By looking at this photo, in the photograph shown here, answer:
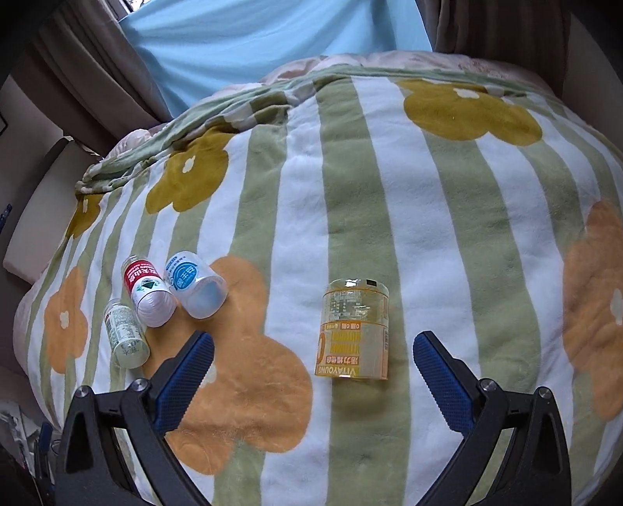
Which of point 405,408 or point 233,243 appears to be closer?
point 405,408

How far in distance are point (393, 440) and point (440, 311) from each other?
128 millimetres

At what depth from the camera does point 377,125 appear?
288 millimetres

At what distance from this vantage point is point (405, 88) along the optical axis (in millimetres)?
297

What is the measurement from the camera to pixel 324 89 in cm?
36.3

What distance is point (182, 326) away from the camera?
0.944 feet

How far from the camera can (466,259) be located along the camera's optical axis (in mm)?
210

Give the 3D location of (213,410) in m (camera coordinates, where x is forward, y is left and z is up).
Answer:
(0.222, 0.114, -0.167)

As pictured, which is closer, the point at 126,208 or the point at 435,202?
the point at 435,202

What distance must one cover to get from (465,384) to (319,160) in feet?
1.034

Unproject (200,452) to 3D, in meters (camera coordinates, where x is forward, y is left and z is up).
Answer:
(0.202, 0.137, -0.230)

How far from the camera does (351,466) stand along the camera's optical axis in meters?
0.158

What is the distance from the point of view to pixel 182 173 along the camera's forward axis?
43.4 centimetres

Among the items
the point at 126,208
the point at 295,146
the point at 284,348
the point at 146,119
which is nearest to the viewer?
the point at 284,348

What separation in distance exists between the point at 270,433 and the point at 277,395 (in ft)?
0.144

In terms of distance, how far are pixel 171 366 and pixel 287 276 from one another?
0.637 feet

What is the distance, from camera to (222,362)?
0.807 ft

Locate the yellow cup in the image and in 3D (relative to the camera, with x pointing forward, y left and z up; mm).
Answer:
[355, 331], at (174, -33, -49)
